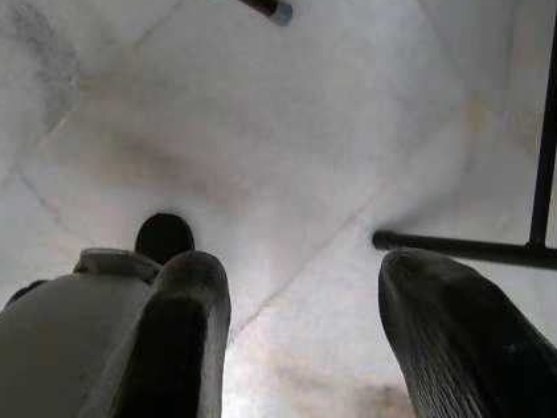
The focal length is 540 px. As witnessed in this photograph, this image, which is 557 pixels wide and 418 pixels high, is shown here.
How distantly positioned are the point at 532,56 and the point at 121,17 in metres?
0.488

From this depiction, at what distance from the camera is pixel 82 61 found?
0.600 m

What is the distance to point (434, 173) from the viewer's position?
64.9 cm

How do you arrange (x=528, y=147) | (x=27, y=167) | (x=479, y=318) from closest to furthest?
1. (x=479, y=318)
2. (x=27, y=167)
3. (x=528, y=147)

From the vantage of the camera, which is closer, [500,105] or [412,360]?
[412,360]

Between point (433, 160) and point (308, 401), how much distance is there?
12.77 inches

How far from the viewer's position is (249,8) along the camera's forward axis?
2.025ft

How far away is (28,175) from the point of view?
0.593 m

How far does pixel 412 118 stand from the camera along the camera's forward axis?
0.645m

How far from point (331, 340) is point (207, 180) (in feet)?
0.789

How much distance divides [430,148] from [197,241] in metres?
0.297

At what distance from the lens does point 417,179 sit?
0.647m

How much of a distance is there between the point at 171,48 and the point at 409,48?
0.278 m

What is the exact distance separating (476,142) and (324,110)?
0.621 ft

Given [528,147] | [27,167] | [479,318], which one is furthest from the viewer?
[528,147]

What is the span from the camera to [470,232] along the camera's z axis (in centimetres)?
65.6

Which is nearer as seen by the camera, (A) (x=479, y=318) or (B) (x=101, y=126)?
(A) (x=479, y=318)

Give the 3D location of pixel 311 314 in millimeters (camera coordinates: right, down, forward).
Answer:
(39, 125, 632)

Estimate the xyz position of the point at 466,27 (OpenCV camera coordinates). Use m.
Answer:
(0.222, -0.215, 0.652)

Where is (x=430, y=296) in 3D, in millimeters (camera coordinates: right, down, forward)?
(22, 13, 78)

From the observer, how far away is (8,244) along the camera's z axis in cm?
59.0

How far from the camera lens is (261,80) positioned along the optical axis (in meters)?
0.620

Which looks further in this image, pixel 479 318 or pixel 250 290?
pixel 250 290
